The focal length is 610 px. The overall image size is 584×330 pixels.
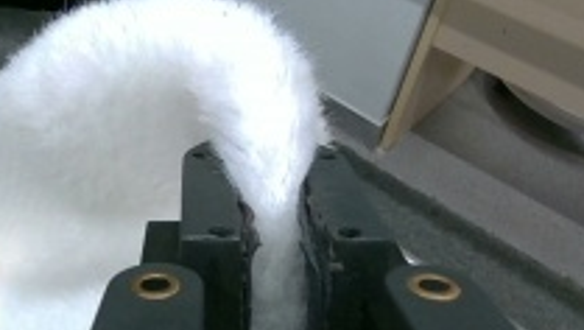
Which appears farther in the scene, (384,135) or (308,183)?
(384,135)

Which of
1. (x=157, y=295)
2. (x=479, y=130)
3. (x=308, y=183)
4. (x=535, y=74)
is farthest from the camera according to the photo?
(x=479, y=130)

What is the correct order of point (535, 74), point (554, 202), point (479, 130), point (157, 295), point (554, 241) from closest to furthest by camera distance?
1. point (157, 295)
2. point (535, 74)
3. point (554, 241)
4. point (554, 202)
5. point (479, 130)

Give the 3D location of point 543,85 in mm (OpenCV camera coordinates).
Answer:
(507, -164, 1318)

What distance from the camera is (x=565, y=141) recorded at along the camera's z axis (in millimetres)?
1794

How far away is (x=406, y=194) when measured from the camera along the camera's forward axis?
4.923ft

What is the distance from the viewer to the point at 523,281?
1.368 m

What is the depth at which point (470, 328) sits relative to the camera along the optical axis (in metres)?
0.066

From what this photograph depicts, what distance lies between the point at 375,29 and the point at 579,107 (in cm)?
45.7

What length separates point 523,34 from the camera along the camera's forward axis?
129.2 cm

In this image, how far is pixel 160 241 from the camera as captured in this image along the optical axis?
3.46 inches

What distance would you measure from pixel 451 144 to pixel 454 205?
240mm

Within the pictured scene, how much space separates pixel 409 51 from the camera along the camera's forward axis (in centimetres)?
144.2

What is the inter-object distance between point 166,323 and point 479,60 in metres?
1.394

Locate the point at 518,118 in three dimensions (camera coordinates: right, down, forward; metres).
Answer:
(0.636, -0.133, 1.831)

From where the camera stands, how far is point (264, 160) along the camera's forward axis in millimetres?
102

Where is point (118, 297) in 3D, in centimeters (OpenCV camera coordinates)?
(-1.9, 1.5, 6.6)

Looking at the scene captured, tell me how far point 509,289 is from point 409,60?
21.63 inches

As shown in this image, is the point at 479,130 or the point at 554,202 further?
the point at 479,130

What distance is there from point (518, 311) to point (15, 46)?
4.790 ft

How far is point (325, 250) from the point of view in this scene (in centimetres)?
8.2

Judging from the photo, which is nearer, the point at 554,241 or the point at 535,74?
the point at 535,74
